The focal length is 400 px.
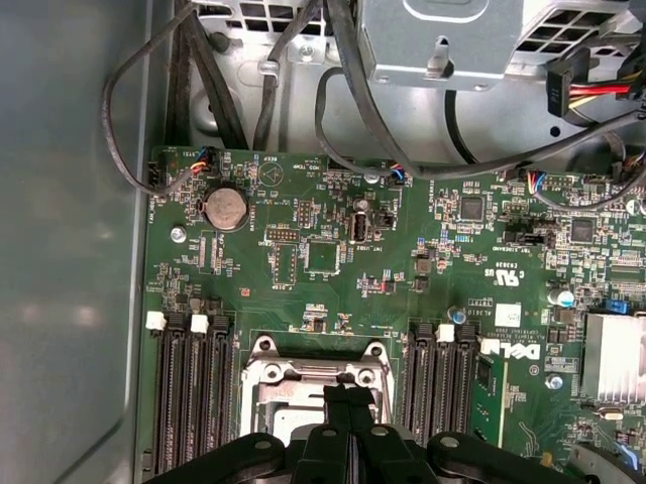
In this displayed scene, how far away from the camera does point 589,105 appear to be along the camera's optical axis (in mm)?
204

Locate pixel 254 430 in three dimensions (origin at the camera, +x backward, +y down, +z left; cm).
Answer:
(-19.9, 9.2, 3.4)

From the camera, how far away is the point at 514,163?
0.192 metres

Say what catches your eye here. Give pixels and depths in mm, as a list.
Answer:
- finned heatsink (616, 354): 193 mm

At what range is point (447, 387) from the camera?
0.197 meters

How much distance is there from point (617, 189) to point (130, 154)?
9.48 inches

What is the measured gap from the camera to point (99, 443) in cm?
17.0

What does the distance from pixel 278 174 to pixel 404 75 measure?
0.093 meters

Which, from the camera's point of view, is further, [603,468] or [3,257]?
[603,468]

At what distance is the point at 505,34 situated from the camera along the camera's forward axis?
0.389 feet

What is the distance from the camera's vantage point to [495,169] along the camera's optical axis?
194 mm

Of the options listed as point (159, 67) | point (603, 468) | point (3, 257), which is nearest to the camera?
point (3, 257)

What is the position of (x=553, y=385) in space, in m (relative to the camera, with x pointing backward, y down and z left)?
(-0.202, 0.071, -0.118)

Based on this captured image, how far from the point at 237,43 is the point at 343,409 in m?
0.193

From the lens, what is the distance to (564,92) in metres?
0.163

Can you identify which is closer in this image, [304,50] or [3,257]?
[3,257]

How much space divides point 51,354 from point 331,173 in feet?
0.454

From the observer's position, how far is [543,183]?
20.2cm
